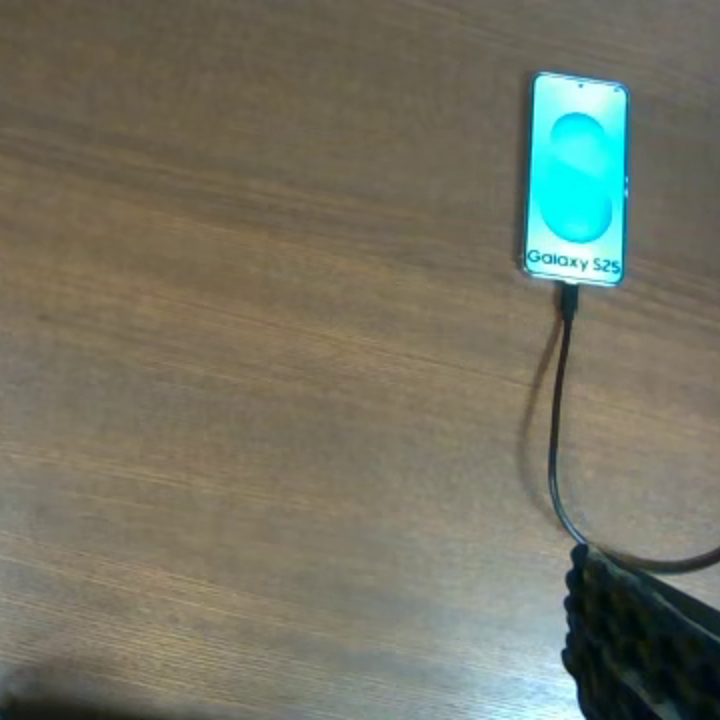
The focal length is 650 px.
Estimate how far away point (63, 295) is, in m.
0.401
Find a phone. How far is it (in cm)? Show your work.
Location: (577, 201)
Edges: (529, 176), (627, 182)
Size in pixels = sqrt((627 - 529)^2 + (182 - 176)^2) = 98 px
Actual size ≈ 6.9 cm
Depth = focal length * actual size / size in pixels = 650 * 6.9 / 98 = 45.8 cm
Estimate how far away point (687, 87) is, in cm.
46.9
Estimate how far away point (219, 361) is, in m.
0.405
